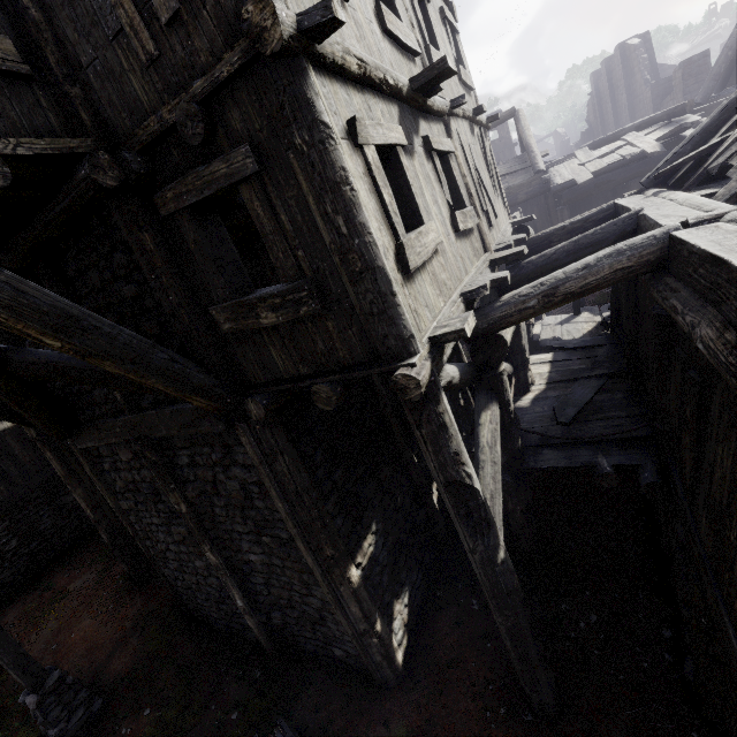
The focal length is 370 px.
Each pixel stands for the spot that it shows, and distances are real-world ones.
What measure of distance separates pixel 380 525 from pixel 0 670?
1048cm

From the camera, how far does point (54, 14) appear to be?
11.2 feet

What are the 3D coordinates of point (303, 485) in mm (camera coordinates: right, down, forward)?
(-855, 1535, 4840)

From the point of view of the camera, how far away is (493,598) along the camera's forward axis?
13.9ft

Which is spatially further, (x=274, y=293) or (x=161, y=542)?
(x=161, y=542)

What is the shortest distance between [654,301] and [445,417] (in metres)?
2.91

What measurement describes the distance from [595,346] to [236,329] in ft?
26.8

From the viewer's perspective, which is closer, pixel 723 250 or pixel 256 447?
pixel 723 250

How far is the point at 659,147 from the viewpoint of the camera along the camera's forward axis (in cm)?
1184

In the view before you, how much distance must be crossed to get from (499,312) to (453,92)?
18.6 feet

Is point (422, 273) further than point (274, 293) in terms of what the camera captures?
Yes

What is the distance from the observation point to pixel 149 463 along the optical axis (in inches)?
229

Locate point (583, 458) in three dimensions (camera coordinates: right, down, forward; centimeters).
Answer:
(326, 137, 560)

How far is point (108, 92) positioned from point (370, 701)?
8601 mm

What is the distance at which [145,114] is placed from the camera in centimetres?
342

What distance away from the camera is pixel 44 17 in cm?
348

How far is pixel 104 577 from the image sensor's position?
10461mm

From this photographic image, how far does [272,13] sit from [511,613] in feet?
19.5

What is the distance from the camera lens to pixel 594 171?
12.9 m

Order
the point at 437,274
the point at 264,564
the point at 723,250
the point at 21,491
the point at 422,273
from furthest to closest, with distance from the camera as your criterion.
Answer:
the point at 21,491 > the point at 264,564 > the point at 437,274 > the point at 422,273 > the point at 723,250

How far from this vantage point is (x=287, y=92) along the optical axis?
282cm

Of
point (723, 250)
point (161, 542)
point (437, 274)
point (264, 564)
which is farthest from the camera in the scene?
point (161, 542)

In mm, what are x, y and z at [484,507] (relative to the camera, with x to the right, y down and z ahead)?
(1246, 1494, 3967)
